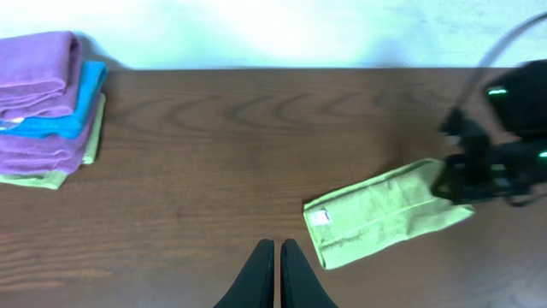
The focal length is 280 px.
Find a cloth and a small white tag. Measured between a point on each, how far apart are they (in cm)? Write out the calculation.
Cloth: pixel (382, 210), depth ≈ 52.3 cm
Small white tag: pixel (320, 218), depth ≈ 49.2 cm
Offset across the image ≈ 12.3 cm
Depth offset = 52.3 − 49.2 = 3.1 cm
Distance = √(offset across the image² + depth offset²) = √(12.3² + 3.1²) = 12.7 cm
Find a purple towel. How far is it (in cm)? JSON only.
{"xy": [40, 56], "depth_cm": 36.4}
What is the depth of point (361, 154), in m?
0.576
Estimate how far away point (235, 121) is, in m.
0.536
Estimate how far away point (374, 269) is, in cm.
49.3
